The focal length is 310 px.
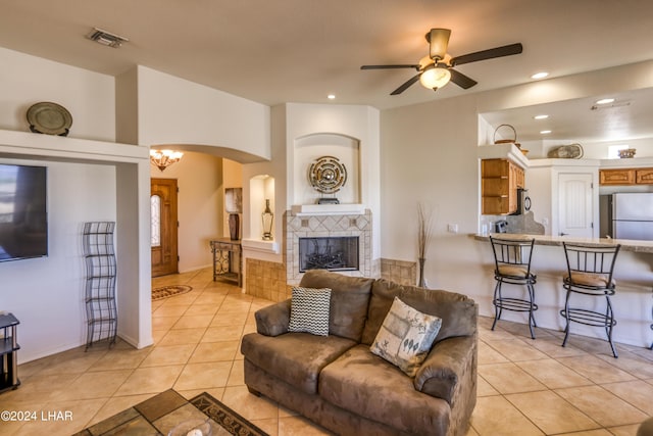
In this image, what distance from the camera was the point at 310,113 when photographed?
16.0 feet

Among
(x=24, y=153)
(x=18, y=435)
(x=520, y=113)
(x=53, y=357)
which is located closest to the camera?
(x=18, y=435)

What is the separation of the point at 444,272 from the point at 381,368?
2934mm

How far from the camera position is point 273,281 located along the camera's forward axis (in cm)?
507

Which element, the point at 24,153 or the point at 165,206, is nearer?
the point at 24,153

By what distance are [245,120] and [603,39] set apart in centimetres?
420

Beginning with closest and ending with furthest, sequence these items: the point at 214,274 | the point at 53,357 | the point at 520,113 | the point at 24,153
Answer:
the point at 24,153
the point at 53,357
the point at 520,113
the point at 214,274

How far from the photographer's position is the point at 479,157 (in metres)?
4.33

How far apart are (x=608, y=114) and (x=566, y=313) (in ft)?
10.1

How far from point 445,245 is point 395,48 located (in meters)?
2.84

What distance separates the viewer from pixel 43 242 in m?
3.10

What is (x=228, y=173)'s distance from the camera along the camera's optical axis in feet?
22.6

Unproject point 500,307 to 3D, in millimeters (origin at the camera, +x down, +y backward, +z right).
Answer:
(1152, -3979, 2233)

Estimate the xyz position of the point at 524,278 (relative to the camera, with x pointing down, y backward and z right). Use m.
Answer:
(0.72, -3.69, 2.36)

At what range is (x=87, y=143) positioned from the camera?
10.0ft

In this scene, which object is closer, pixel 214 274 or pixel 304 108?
pixel 304 108

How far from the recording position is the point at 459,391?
193 cm

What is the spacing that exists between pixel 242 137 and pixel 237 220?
2.25 meters

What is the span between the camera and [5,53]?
301 centimetres

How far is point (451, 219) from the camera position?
459 centimetres

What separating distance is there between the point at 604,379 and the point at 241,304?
4.41m

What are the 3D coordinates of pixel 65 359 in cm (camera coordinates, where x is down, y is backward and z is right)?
(147, -320, -269)

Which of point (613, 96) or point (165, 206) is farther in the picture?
point (165, 206)
